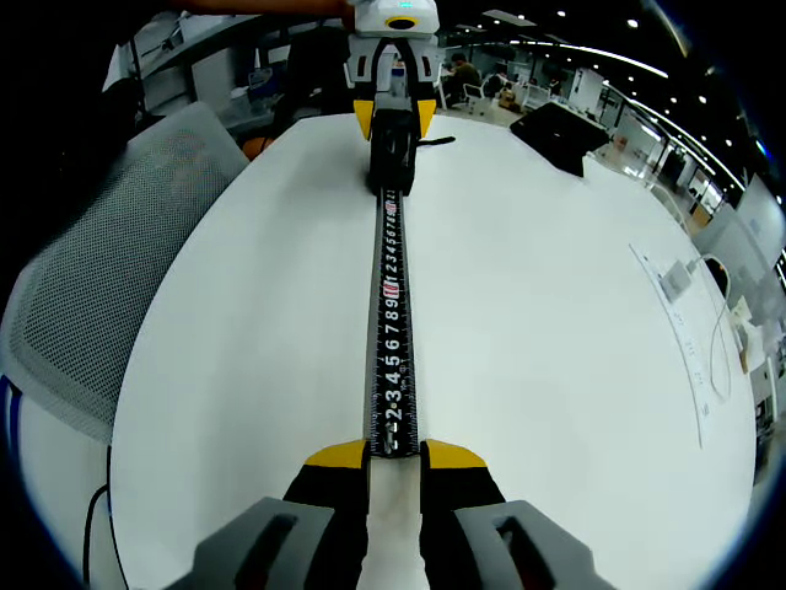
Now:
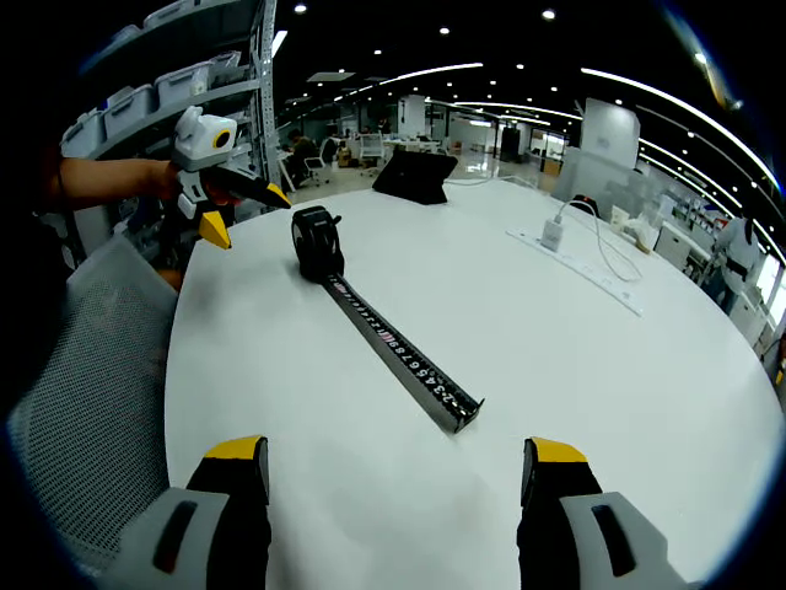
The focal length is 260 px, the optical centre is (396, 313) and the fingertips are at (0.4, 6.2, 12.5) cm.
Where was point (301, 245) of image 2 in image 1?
[373, 147]
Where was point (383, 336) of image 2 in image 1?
[388, 286]
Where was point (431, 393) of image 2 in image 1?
[378, 376]
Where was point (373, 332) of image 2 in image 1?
[380, 274]
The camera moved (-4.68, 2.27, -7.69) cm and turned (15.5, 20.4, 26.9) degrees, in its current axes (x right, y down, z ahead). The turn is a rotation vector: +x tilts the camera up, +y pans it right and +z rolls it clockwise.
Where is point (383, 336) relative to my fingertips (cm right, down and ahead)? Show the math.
Match in image 1: (388, 286)
Lens distortion: small
With the camera's turn undone = (388, 286) rotated by (-15.5, -20.4, -26.9) degrees = (297, 386)
Shift in x = 297 - 383 = -86 px
Pixels from centre = 297 - 396 = -99 px
Depth = (focal length * move right - pixels from centre * move ahead) / shift = (260 * (-4.68) - (-99) * (-7.69)) / (-86) = (-1216.8 - 761.31) / (-86) = -1978.11 / (-86) = 23.0 cm
Right of the camera = (x - centre x) * depth / focal length = (383 - 396) * 23.0 / 260 = -1.1 cm
Down from the camera = (y - centre y) * depth / focal length = (336 - 313) * 23.0 / 260 = 2.0 cm
Offset = (right, down, depth) - fingertips = (-1.1, 2.0, 23.0) - (0.4, 6.2, 12.5) = (-1.5, -4.2, 10.5) cm
Between the fingers? no
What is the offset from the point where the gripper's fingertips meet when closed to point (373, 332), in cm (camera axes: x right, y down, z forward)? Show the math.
Match in image 1: (380, 274)
Lens distortion: small
With the camera's turn undone = (380, 274) rotated by (-15.5, -20.4, -26.9) degrees = (283, 378)
Shift in x = 283 - 373 = -90 px
Pixels from centre = 283 - 396 = -113 px
Depth = (focal length * move right - pixels from centre * move ahead) / shift = (260 * (-4.68) - (-113) * (-7.69)) / (-90) = (-1216.8 - 868.97) / (-90) = -2085.77 / (-90) = 23.2 cm
Right of the camera = (x - centre x) * depth / focal length = (373 - 396) * 23.2 / 260 = -2.1 cm
Down from the camera = (y - centre y) * depth / focal length = (332 - 313) * 23.2 / 260 = 1.7 cm
Offset = (right, down, depth) - fingertips = (-2.1, 1.7, 23.2) - (0.4, 6.2, 12.5) = (-2.5, -4.5, 10.7) cm
Between the fingers? no
